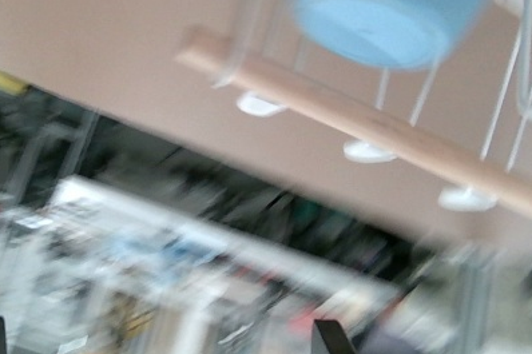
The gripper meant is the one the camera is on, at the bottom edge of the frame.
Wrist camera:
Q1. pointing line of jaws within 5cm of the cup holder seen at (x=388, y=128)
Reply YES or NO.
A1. NO

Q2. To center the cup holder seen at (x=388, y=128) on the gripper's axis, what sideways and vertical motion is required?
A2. right 8.7cm and up 6.8cm

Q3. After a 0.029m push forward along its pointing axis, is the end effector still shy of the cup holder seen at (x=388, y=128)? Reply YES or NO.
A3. YES

